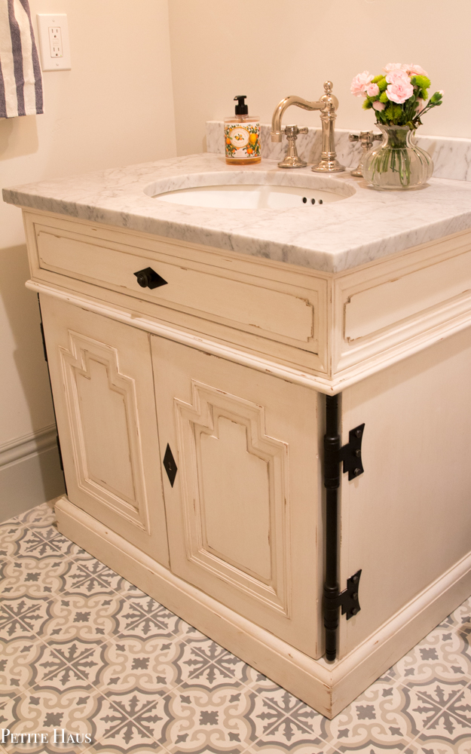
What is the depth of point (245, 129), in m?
1.498
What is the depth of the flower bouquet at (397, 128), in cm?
115.2
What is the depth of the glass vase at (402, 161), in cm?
116.4
